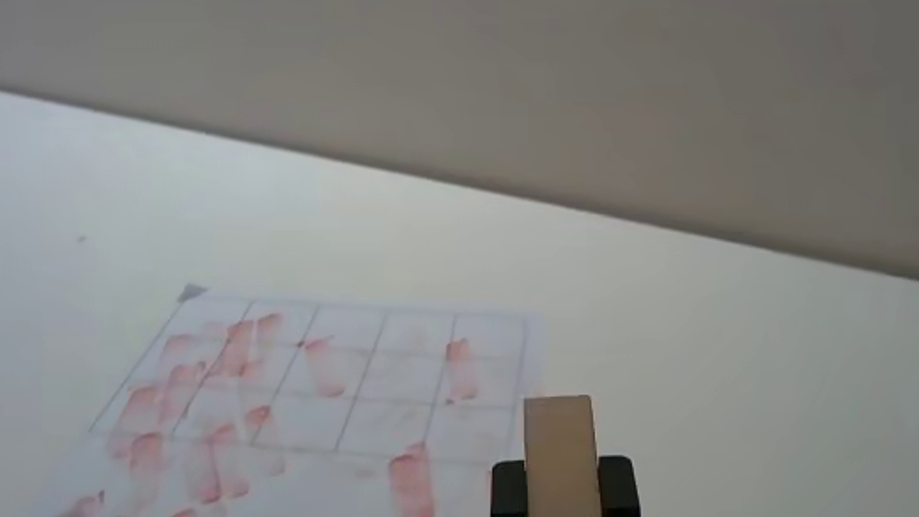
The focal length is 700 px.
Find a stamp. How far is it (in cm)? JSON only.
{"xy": [562, 496], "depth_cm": 16.4}
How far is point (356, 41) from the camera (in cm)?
43.0
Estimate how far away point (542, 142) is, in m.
0.433
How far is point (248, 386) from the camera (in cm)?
34.5
